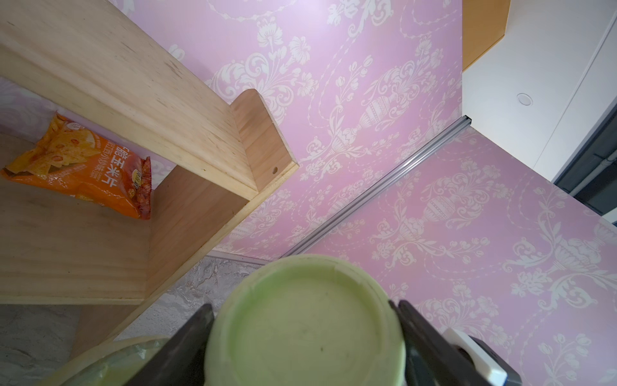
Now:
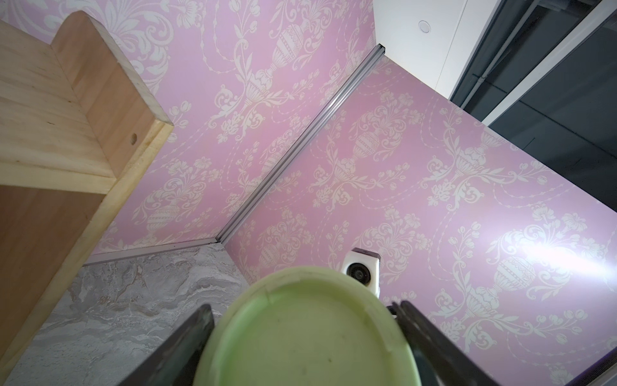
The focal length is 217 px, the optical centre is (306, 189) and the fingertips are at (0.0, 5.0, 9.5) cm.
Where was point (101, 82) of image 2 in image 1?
[259, 132]
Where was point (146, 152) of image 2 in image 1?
[279, 179]
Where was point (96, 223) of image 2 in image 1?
[236, 218]
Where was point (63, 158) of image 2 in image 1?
[239, 174]
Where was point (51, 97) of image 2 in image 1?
[232, 138]
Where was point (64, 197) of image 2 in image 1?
[221, 196]
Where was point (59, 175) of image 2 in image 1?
[236, 183]
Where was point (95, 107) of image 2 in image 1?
[252, 147]
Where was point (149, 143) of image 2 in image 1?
[283, 175]
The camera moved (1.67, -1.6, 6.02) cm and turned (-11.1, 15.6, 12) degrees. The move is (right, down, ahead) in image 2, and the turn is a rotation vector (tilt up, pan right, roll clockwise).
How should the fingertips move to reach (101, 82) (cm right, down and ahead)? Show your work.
Match in image 1: (259, 132)
Lens distortion: small
With the camera's turn undone = (259, 132) rotated by (11.1, -15.6, -12) degrees = (167, 95)
Parallax in x = 167 - 101 = 66 px
Pixels from centre = 167 - 306 = -139 px
Depth = (focal length × move right - pixels from centre × move ahead) / parallax = (217 × 1.67 - (-139) × 6.02) / 66 = (362.39 - (-836.78)) / 66 = 1199.17 / 66 = 18.2 cm
Right of the camera ≈ -17.2 cm
Down from the camera ≈ -8.5 cm
From the fingertips = (right, down, depth) - fingertips = (-17.2, -8.5, 18.2) - (0.0, 5.0, 9.5) = (-17.2, -13.5, 8.7) cm
Between the fingers? no
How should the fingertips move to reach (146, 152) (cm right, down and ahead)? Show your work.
Match in image 1: (279, 179)
Lens distortion: small
With the camera's turn undone = (279, 179) rotated by (11.1, -15.6, -12) degrees = (207, 147)
Parallax in x = 207 - 146 = 61 px
Pixels from centre = 207 - 306 = -99 px
Depth = (focal length × move right - pixels from centre × move ahead) / parallax = (217 × 1.67 - (-99) × 6.02) / 61 = (362.39 - (-595.98)) / 61 = 958.37 / 61 = 15.7 cm
Right of the camera ≈ -11.6 cm
Down from the camera ≈ -2.5 cm
From the fingertips = (right, down, depth) - fingertips = (-11.6, -2.5, 15.7) - (0.0, 5.0, 9.5) = (-11.6, -7.5, 6.2) cm
Between the fingers? no
